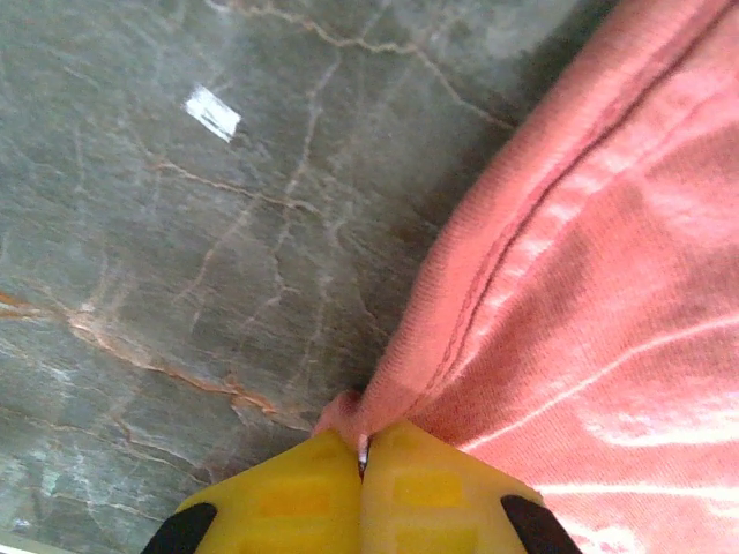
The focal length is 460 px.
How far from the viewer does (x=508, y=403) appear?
0.083 m

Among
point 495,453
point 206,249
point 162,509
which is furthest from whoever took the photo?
point 162,509

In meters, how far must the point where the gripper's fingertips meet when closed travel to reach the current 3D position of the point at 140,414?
0.051

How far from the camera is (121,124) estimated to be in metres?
0.057

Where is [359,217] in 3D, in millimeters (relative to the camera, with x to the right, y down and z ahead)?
(-1, -9, 64)

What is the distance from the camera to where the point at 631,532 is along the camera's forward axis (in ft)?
0.364

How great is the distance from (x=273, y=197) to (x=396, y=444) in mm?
47

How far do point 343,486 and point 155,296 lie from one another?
0.142 feet

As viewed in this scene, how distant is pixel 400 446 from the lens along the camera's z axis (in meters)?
0.078

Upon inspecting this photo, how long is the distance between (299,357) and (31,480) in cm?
9.7

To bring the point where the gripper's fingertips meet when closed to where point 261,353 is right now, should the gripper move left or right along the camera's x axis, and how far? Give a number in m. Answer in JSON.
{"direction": "left", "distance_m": 0.020}

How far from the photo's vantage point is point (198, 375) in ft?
0.293

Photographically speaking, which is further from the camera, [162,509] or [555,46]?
[162,509]

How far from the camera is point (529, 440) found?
89mm

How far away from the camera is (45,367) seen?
90 mm

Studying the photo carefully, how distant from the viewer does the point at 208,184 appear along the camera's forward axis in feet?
0.204

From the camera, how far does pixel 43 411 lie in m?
0.101

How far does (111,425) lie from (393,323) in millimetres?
72

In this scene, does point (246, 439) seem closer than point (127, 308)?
No

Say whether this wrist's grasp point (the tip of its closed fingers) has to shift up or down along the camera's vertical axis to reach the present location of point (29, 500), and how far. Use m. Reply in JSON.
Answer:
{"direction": "down", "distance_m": 0.030}

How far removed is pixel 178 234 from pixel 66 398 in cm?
5.7

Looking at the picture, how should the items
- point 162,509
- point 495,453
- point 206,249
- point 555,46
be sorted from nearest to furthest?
1. point 555,46
2. point 206,249
3. point 495,453
4. point 162,509

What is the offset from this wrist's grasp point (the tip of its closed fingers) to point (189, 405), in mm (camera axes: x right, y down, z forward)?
(-38, -8, 2)

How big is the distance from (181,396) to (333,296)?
0.044 metres

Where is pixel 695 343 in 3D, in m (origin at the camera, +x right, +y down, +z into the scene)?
(0.054, 0.011, 0.073)

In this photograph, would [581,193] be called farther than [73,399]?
No

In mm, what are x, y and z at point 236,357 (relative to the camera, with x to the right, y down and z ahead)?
(-24, 15, 85)
